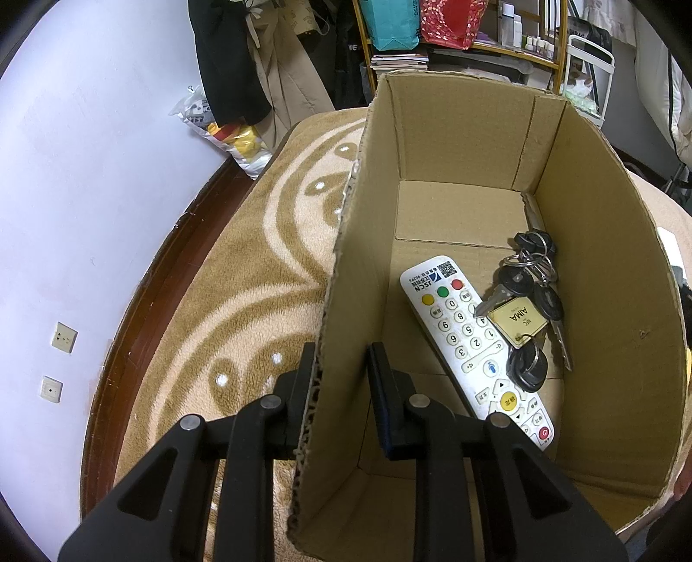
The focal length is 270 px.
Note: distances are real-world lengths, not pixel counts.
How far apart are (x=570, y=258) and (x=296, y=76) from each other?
91.3 cm

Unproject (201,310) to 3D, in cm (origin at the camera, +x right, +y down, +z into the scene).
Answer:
(-13.5, 2.7, 23.1)

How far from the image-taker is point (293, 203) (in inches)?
10.79

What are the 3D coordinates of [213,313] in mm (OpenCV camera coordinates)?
(-118, 28, 225)

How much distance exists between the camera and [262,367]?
19.3 centimetres

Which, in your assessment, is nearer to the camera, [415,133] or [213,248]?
[415,133]

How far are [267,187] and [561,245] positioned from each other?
313mm

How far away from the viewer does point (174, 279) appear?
880 mm

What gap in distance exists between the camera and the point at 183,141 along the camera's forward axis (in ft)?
2.475

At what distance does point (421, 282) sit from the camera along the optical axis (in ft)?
0.525

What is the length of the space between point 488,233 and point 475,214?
2.1cm

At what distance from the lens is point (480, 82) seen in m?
0.125

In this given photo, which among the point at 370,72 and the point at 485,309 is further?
the point at 370,72

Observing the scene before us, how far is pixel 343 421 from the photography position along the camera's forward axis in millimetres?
91

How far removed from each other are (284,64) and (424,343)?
913mm

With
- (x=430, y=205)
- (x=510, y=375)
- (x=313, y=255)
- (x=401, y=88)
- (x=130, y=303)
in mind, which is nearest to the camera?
(x=510, y=375)

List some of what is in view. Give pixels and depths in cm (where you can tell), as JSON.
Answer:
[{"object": "cardboard box", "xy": [605, 241]}, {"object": "long white remote control", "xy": [472, 346], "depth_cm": 13.7}]

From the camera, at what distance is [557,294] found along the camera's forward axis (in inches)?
5.96
